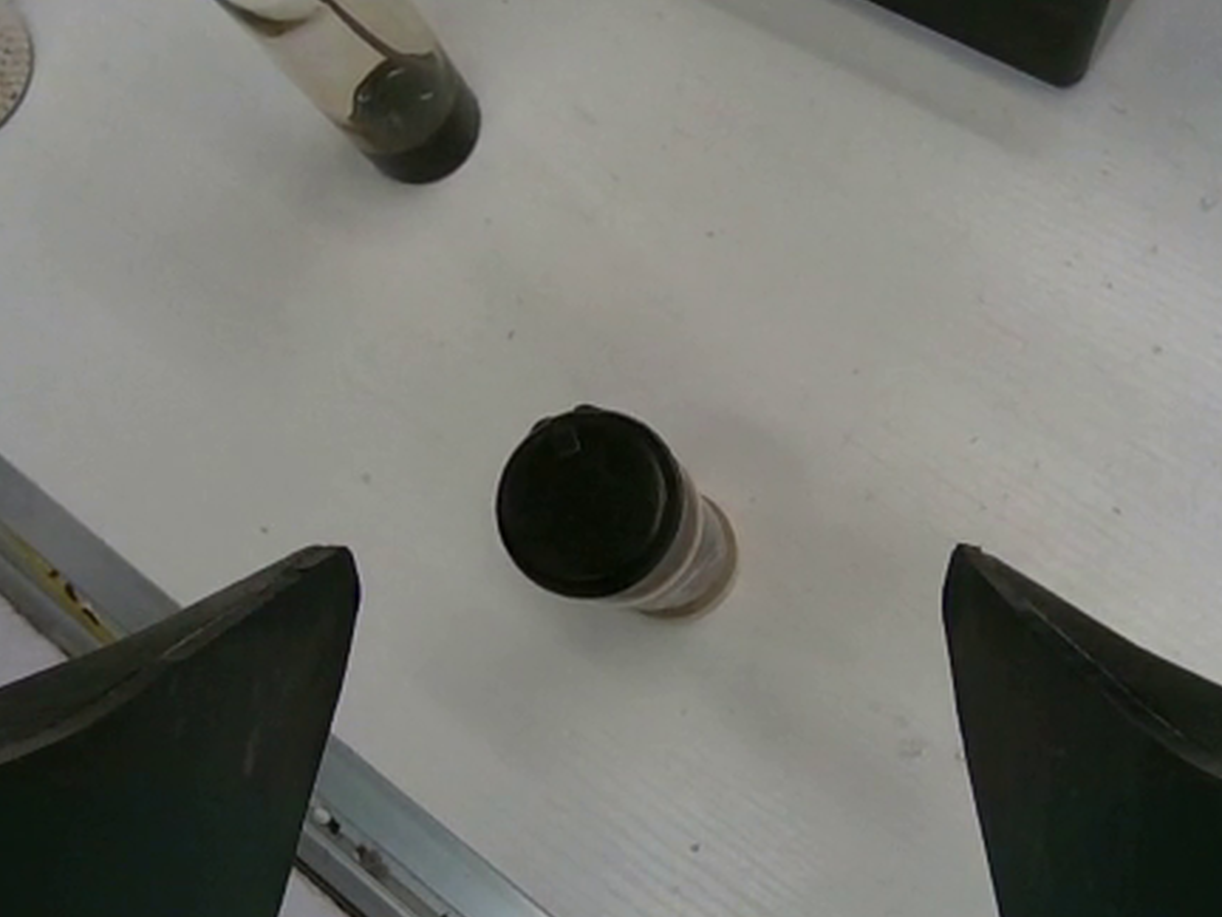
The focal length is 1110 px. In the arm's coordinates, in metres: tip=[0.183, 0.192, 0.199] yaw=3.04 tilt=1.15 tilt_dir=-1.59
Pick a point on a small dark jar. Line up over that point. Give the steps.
Small dark jar: pixel (609, 513)
Spot straight below the gripper: (783, 661)
Error right in the picture ≈ -0.026 m
Error up in the picture ≈ 0.024 m
Picture right, in the arm's axes = (cos(yaw), sin(yaw)) = (cos(3.04), sin(3.04)) = (-0.995, 0.101)
Picture up, in the arm's axes = (-sin(yaw), cos(yaw)) = (-0.101, -0.995)
Move = error right × picture right + error up × picture up = -0.026 × (-0.995, 0.101) + 0.024 × (-0.101, -0.995) = (0.023, -0.027) m
New position = tip + move = (0.183, 0.192) + (0.023, -0.027) = (0.206, 0.165) m
Length of the move = √(0.023² + (-0.027)²) = 0.035 m
Lined up before moving (within 0.02 m)? 0.035 ≥ 0.02, so no
